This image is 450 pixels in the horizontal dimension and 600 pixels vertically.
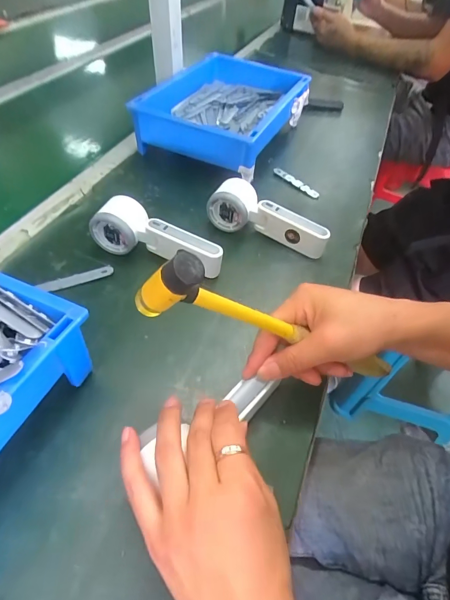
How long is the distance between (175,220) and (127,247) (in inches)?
3.87

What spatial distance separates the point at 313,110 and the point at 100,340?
2.336 feet

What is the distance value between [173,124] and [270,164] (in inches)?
7.45

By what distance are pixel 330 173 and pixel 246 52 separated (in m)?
0.706

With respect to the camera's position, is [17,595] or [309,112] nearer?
[17,595]

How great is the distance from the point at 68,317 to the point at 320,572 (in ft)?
1.252

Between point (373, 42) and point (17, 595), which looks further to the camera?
point (373, 42)

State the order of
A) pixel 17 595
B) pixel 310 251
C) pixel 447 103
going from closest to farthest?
pixel 17 595
pixel 310 251
pixel 447 103

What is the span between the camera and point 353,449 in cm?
42.6

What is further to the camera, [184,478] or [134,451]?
[134,451]

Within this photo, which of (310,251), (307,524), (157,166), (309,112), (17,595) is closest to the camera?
(17,595)

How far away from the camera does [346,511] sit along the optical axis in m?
0.385

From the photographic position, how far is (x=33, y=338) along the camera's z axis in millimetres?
280

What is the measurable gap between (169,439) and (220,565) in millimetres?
78

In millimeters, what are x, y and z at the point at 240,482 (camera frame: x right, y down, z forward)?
(10, 112, 218)

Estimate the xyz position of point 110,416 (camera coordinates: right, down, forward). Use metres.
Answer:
(-0.107, 0.108, 0.334)

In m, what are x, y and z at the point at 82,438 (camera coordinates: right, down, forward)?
(-0.128, 0.124, 0.321)

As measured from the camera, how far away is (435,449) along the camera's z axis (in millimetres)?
418

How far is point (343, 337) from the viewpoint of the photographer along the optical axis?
0.936ft

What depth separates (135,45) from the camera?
134.7 centimetres

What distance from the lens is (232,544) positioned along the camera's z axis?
0.201 metres

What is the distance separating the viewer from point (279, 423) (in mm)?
337

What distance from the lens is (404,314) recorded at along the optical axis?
0.978 feet
